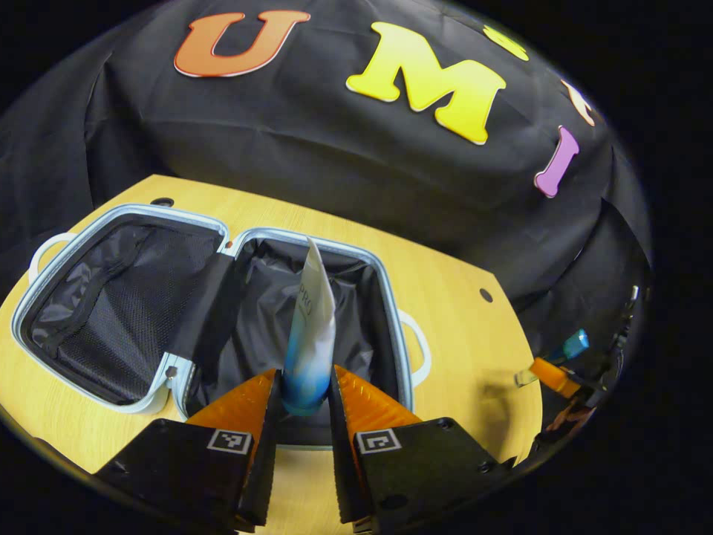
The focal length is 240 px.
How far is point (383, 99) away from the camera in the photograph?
380 millimetres

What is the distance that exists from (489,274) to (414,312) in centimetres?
46.9

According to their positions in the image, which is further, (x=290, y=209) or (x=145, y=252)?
(x=290, y=209)

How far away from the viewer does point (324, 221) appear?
547 millimetres

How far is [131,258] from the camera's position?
203 millimetres

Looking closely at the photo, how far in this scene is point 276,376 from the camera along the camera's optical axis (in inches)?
4.74

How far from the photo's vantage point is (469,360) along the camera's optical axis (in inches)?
15.06

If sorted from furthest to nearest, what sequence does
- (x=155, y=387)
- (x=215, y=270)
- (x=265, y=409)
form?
(x=215, y=270) → (x=155, y=387) → (x=265, y=409)

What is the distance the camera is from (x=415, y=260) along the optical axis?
570mm

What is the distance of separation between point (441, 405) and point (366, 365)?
0.493 ft

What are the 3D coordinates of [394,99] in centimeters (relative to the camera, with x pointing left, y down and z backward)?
(-10.6, -39.6, -37.9)

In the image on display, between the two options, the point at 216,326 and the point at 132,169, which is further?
the point at 132,169

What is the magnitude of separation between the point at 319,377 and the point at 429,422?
62mm

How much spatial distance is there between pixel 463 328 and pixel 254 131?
2.120 ft

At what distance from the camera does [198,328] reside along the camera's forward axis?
17.0cm

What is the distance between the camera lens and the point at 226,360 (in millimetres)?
204

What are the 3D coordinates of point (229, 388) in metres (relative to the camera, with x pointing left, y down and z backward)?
(0.119, 0.139, -0.182)

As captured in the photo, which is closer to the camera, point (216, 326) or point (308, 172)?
point (216, 326)

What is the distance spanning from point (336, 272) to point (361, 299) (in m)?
0.063

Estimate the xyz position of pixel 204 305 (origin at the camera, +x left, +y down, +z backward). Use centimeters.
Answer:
(14.3, 4.2, -19.0)

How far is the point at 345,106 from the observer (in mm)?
388

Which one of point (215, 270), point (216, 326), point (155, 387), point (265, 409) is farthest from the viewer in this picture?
point (215, 270)

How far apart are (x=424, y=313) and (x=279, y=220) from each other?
0.366m
